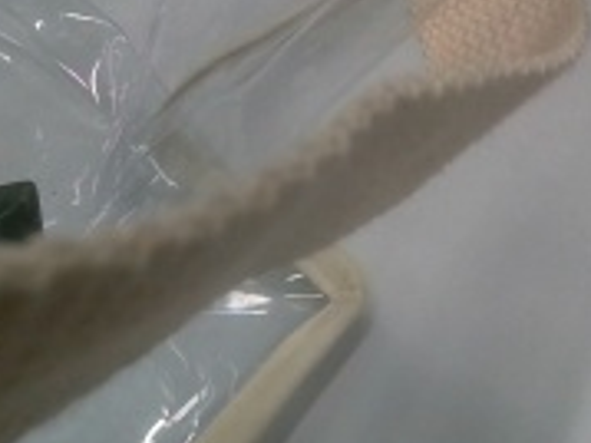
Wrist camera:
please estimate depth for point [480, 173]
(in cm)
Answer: Roughly 21.3 cm
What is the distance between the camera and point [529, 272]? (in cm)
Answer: Roughly 19.2 cm
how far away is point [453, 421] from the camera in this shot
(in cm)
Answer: Roughly 16.5 cm
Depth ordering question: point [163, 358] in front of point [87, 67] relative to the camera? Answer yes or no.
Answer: Yes
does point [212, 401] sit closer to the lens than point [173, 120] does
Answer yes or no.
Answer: Yes
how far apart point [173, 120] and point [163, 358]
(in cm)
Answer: Roughly 8.2 cm
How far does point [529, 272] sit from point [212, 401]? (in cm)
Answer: Roughly 9.1 cm
